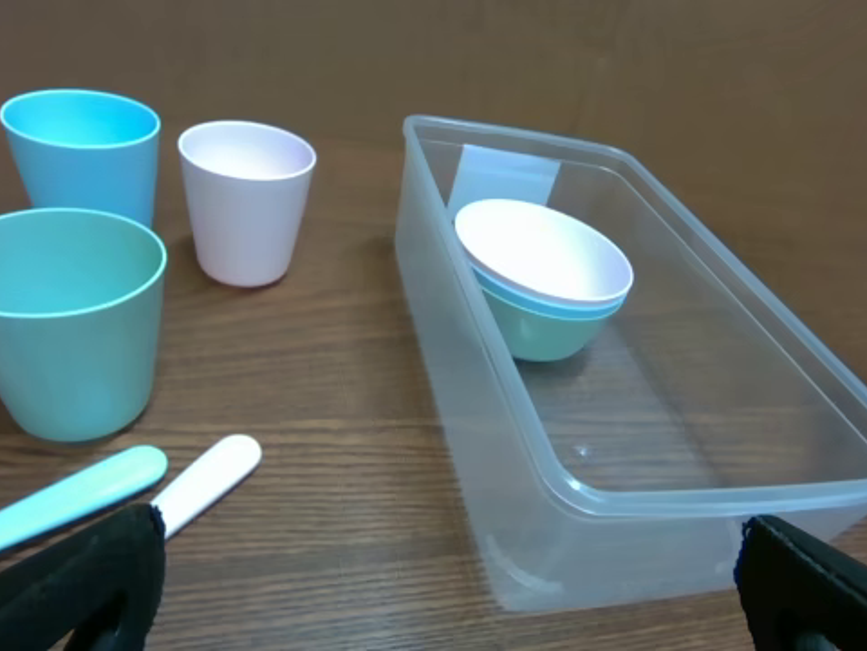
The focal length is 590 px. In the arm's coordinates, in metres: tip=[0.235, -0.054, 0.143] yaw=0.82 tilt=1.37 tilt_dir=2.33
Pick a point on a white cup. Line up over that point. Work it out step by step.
White cup: at (246, 161)
Going straight down, the gripper lands: below the picture
Offset right in the picture ~ -0.112 m
Offset up in the picture ~ 0.303 m
Picture right, in the arm's axes = (cos(yaw), sin(yaw)) = (cos(0.82), sin(0.82)) = (0.682, 0.731)
Picture up, in the arm's axes = (-sin(yaw), cos(yaw)) = (-0.731, 0.682)
Move = offset right * picture right + offset up * picture up = -0.112 * (0.682, 0.731) + 0.303 * (-0.731, 0.682) = (-0.298, 0.125) m
Goal = tip + move = (0.235, -0.054) + (-0.298, 0.125) = (-0.063, 0.071) m
Length of the move = sqrt((-0.298)**2 + 0.125**2) = 0.323 m
Lined up before the move (within 0.02 m)? 0.323 >= 0.02, so no
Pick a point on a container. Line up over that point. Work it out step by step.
Container: at (703, 424)
Going straight down, the gripper lands: below the picture
Offset right in the picture ~ 0.197 m
Offset up in the picture ~ 0.195 m
Picture right, in the arm's axes = (cos(yaw), sin(yaw)) = (cos(0.82), sin(0.82)) = (0.682, 0.731)
Picture up, in the arm's axes = (-sin(yaw), cos(yaw)) = (-0.731, 0.682)
Move = offset right * picture right + offset up * picture up = 0.197 * (0.682, 0.731) + 0.195 * (-0.731, 0.682) = (-0.008, 0.277) m
Goal = tip + move = (0.235, -0.054) + (-0.008, 0.277) = (0.227, 0.223) m
Length of the move = sqrt((-0.008)**2 + 0.277**2) = 0.277 m
Lined up before the move (within 0.02 m)? 0.277 >= 0.02, so no
